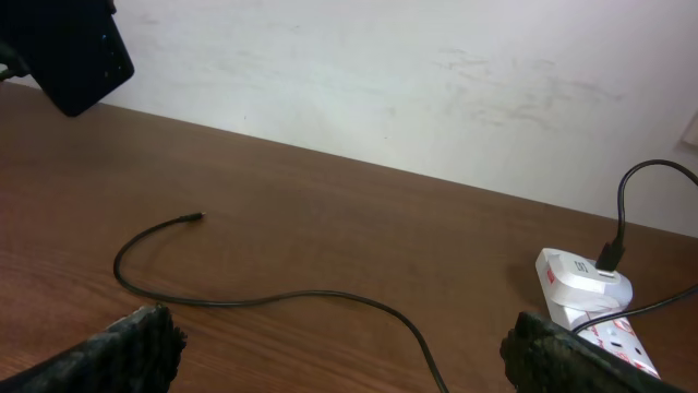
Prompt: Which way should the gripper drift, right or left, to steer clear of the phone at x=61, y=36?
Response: right

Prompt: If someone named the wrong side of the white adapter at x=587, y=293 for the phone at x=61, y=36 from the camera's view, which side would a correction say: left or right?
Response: left

